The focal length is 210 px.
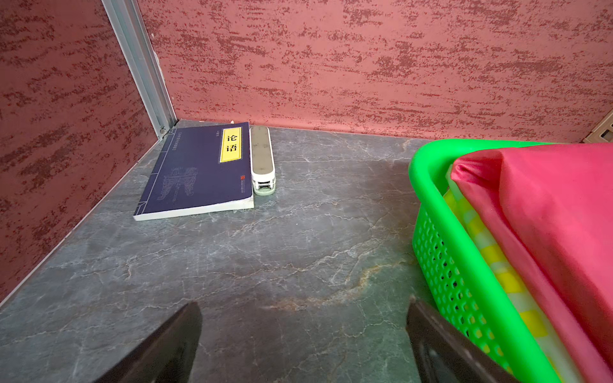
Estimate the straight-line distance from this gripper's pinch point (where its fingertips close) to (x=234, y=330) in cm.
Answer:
11.4

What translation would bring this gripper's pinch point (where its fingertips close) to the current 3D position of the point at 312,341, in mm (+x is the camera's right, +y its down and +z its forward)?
(6, 64, 78)

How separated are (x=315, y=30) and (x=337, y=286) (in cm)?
36.1

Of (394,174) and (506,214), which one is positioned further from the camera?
(394,174)

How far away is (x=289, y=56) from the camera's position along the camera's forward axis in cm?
37.6

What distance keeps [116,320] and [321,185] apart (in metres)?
0.24

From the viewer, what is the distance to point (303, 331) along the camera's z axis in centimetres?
17.8

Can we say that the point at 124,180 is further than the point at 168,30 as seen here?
No

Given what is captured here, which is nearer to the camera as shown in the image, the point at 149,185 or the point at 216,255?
the point at 216,255

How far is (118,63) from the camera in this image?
0.34 m

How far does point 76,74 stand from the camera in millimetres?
282

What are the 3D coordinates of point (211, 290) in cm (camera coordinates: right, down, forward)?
(-8.5, 8.6, 19.6)

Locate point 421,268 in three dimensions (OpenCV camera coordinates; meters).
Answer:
(0.117, 0.074, 0.214)

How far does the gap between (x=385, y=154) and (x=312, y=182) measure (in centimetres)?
15.3

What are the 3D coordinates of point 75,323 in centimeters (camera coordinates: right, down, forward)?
(-18.3, 10.1, 17.2)

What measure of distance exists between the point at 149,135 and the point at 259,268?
38.1cm

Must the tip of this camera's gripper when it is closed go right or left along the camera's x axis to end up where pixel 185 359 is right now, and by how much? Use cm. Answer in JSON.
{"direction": "left", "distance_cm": 4.7}

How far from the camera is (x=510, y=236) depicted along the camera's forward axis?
14.8 centimetres

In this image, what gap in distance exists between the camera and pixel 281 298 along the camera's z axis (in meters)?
0.20

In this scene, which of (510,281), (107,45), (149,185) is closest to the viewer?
(510,281)

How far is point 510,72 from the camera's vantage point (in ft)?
1.23

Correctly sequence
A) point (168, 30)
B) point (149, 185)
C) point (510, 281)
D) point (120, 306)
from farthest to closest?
point (168, 30), point (149, 185), point (120, 306), point (510, 281)

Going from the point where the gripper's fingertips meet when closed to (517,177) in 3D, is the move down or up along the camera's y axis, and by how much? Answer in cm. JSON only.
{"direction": "up", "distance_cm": 5.9}

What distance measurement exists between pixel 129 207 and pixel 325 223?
237mm

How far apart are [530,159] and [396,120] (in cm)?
30.6

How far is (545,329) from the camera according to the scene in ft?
0.41

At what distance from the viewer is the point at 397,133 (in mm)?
459
